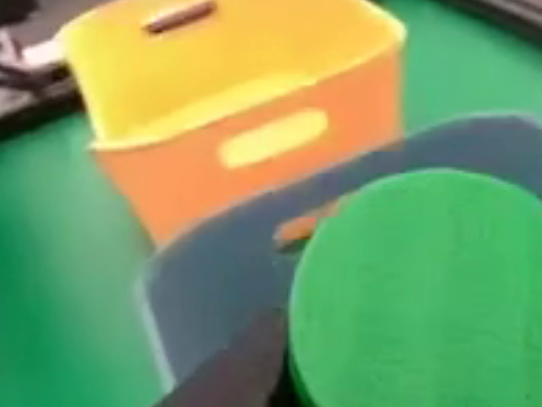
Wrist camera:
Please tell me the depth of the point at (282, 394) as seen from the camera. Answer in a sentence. The distance between the lens and the point at (282, 394) is 8.5 cm.
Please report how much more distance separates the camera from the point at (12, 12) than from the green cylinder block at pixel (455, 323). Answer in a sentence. How much farther the point at (12, 12) is than the green cylinder block at pixel (455, 323) from the camera: 345.6 cm.
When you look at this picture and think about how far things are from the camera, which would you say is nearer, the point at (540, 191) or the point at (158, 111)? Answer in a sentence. The nearer to the camera, of the point at (540, 191) and the point at (158, 111), is the point at (540, 191).
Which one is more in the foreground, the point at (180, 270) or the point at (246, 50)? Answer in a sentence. Checking the point at (180, 270) against the point at (246, 50), the one with less depth is the point at (180, 270).
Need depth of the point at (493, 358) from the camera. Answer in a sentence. The estimated depth of the point at (493, 358) from the camera is 7.9 cm.
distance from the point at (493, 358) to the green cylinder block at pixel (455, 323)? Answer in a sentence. A straight line from the point at (493, 358) to the green cylinder block at pixel (455, 323) would be 0.5 cm long.
